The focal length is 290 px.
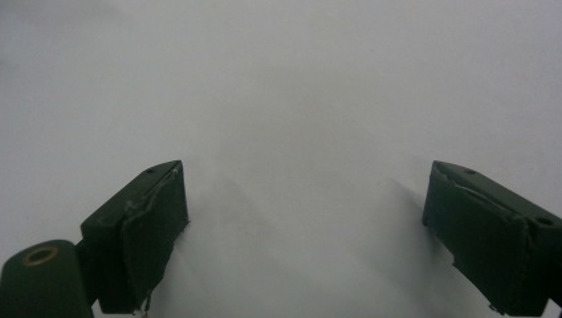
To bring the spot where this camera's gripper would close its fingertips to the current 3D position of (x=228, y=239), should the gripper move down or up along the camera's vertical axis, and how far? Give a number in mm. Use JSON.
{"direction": "down", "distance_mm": 25}

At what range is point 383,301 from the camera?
10.5 cm

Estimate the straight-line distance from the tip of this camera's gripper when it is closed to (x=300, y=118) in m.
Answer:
0.03

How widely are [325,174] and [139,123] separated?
0.09m

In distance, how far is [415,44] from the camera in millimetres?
159

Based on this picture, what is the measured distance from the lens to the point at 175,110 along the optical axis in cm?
13.8

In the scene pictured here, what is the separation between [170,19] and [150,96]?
5.5 cm

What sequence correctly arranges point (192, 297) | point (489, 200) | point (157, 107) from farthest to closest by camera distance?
point (157, 107) → point (192, 297) → point (489, 200)

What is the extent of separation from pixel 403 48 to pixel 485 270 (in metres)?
0.13

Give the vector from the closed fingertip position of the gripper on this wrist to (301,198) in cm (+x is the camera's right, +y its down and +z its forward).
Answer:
(0.0, 1.0, 0.8)

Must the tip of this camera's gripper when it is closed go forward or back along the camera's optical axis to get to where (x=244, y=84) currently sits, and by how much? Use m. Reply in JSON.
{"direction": "forward", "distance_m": 0.033}

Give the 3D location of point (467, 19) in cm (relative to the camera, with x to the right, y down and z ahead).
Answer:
(10.9, -8.1, 16.7)

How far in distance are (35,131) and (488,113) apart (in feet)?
0.70

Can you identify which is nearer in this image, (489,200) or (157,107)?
(489,200)

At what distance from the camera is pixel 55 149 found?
0.419 ft

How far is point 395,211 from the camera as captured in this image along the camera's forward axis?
119 mm

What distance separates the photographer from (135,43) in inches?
6.16

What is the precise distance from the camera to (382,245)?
113mm

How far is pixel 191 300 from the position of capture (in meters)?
0.10

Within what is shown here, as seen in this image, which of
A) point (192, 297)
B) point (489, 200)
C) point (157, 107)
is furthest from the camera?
point (157, 107)

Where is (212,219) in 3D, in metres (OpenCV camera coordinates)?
(-0.027, 0.024, 0.115)

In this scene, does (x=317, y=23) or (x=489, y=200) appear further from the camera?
(x=317, y=23)

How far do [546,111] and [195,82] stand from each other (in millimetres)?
175

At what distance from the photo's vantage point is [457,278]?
0.329 feet

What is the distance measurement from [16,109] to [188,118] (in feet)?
0.27

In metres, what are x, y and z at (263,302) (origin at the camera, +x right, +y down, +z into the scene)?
(-0.006, 0.052, 0.104)

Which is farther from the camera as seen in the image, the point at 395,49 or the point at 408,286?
the point at 395,49
